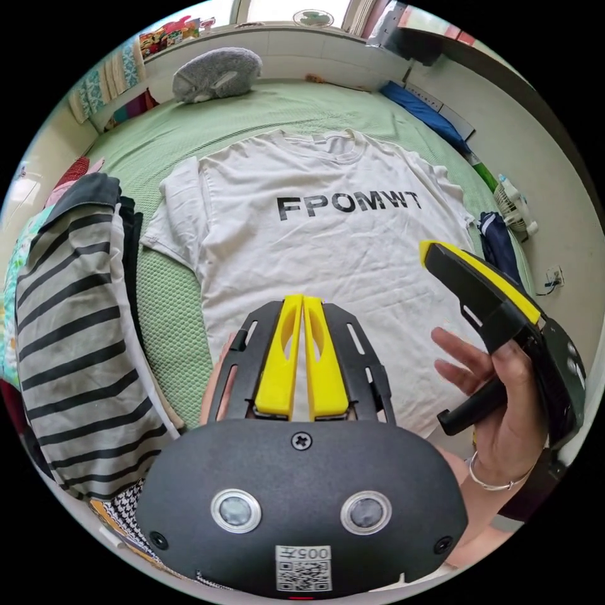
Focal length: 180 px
[request] At what distance from the camera does the point at (x=243, y=237) appear, in inches? Tell me briefly.
[reply] Depth: 8.8 in.
[request] Estimate the camera's range to the point at (x=321, y=216). [inches] Tell me briefly.
[reply] The depth is 9.8 in.
[request] What depth would a depth sensor at the camera report for the point at (x=287, y=230), in inches? Tell me briefly.
[reply] About 9.4 in.
[request] What is the depth value of the point at (x=195, y=210), in inches? Tell me briefly.
[reply] 7.8 in or so.
